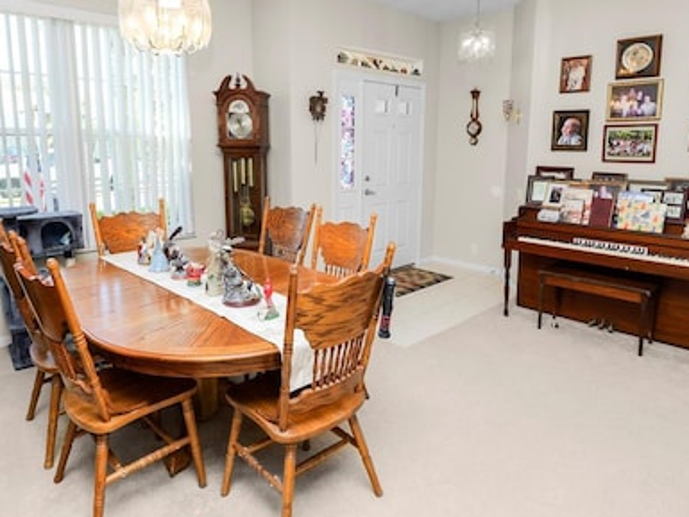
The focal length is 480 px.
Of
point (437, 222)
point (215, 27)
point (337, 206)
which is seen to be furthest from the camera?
point (437, 222)

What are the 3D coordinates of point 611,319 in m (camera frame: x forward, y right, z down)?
(3.63, 1.95, 0.42)

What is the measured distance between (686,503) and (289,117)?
133 inches

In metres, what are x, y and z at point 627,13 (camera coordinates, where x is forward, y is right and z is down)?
(3.41, 2.08, -1.81)

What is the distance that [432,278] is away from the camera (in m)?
4.95

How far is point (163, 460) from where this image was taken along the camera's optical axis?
2.19 m

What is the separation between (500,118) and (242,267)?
3296 mm

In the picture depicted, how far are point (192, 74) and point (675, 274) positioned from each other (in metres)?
3.67

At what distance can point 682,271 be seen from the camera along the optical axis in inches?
117

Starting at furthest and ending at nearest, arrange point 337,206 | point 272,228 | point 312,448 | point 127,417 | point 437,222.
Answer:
point 437,222, point 337,206, point 272,228, point 312,448, point 127,417

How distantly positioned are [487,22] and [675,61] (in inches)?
72.9

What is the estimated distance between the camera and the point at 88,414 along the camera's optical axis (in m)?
1.79

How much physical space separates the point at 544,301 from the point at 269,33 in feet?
10.3

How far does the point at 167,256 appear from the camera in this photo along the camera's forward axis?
2.52m

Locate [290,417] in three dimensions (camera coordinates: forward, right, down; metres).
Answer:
(1.74, -0.19, 0.54)

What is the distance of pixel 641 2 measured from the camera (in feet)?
11.0

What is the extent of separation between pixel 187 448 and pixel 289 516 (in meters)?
0.71

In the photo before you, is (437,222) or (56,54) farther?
(437,222)

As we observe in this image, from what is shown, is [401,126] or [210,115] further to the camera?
[401,126]

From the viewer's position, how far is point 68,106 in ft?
10.6

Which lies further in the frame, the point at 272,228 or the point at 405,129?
the point at 405,129

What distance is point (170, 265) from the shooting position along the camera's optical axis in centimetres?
249

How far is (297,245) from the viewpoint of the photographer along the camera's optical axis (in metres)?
2.89
